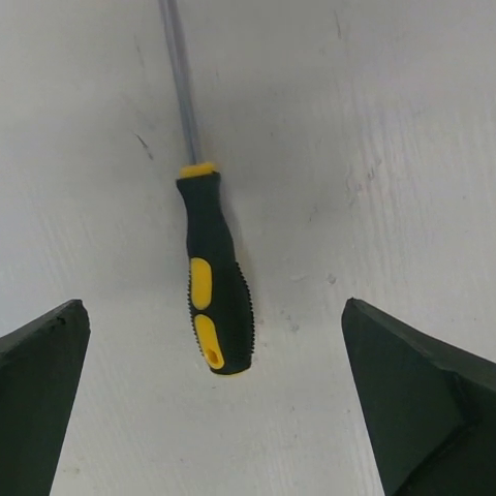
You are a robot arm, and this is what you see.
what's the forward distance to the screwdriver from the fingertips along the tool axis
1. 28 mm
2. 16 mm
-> 1
